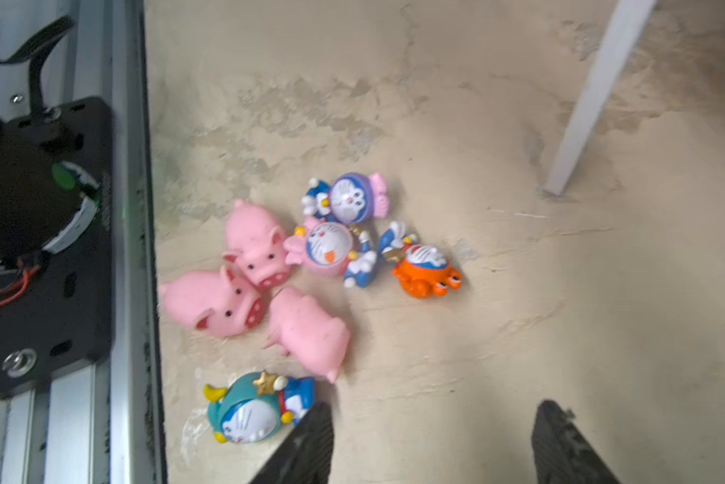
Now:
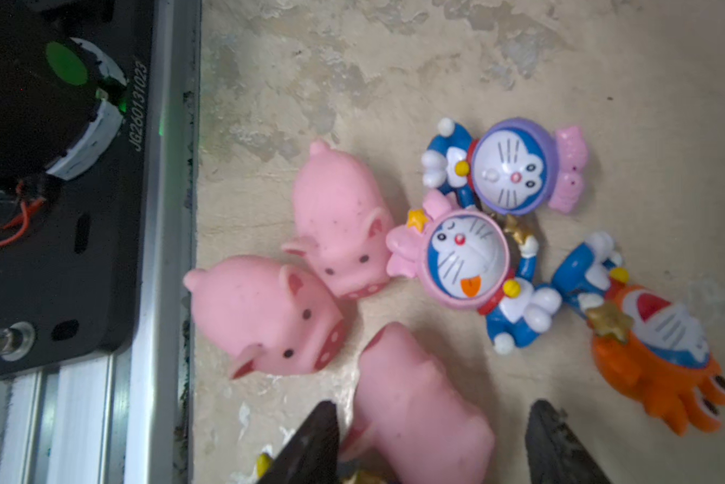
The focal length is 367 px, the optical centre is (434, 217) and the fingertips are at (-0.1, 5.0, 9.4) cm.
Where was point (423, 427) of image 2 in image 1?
[305, 320]
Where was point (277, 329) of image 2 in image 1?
[221, 299]
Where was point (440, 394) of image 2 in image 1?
[314, 307]
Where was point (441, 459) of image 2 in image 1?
[315, 336]
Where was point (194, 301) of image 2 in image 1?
[165, 299]
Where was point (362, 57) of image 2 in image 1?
[265, 153]
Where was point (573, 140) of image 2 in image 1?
[378, 179]
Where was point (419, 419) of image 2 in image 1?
[303, 317]
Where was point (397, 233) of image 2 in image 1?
[290, 240]
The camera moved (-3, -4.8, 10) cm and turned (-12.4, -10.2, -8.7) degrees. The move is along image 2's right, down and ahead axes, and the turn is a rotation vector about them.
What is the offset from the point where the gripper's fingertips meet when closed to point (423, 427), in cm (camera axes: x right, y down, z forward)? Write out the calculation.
Same point in image 1: (305, 320)
Lens distortion: small
Corrected for the turn = (305, 320) rotated by (12.4, 10.2, 8.7) degrees = (370, 221)
Disparity in y = 221 − 427 = -206 px
Pixels from centre = 221 − 217 = 4 px
Depth = (focal length × move down − pixels from centre × move ahead) / disparity = (367 × (-4.8) − 4 × 10) / (-206) = (-1761.6 − 40) / (-206) = -1801.6 / (-206) = 8.7 cm
Right of the camera ≈ -0.3 cm
Down from the camera ≈ 4.7 cm
From the fingertips = (right, down, depth) − fingertips = (-0.3, 4.7, 8.7) − (-0.1, 5.0, 9.4) = (-0.2, -0.3, -0.7) cm
Between the fingers? yes
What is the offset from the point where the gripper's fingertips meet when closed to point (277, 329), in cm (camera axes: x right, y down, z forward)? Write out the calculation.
Same point in image 1: (221, 299)
Lens distortion: small
Corrected for the turn = (221, 299) rotated by (12.4, 10.2, 8.7) degrees = (300, 190)
Disparity in y = 190 − 329 = -139 px
Pixels from centre = 190 − 217 = -27 px
Depth = (focal length × move down − pixels from centre × move ahead) / disparity = (367 × (-4.8) − (-27) × 10) / (-139) = (-1761.6 − (-270)) / (-139) = -1491.6 / (-139) = 10.7 cm
Right of the camera ≈ -4.6 cm
Down from the camera ≈ 3.1 cm
From the fingertips = (right, down, depth) − fingertips = (-4.6, 3.1, 10.7) − (-0.1, 5.0, 9.4) = (-4.5, -1.9, 1.3) cm
Between the fingers? no
